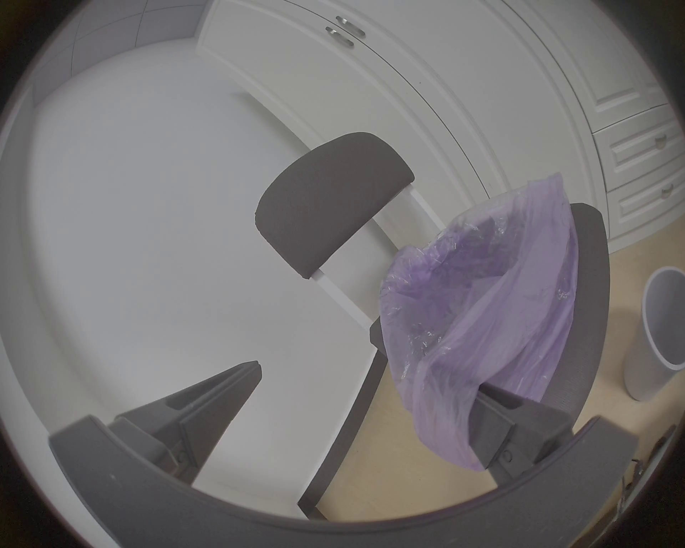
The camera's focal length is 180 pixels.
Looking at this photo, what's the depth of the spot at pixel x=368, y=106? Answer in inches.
Its depth is about 17 inches.
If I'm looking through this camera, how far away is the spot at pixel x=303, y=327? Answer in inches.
25 inches, roughly.
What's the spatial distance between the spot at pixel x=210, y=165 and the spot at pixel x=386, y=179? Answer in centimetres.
~61 centimetres
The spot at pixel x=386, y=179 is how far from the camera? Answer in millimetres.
It's 403 millimetres away.
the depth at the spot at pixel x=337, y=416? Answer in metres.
I'd say 0.60 metres.
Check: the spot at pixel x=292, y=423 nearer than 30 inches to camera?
Yep.
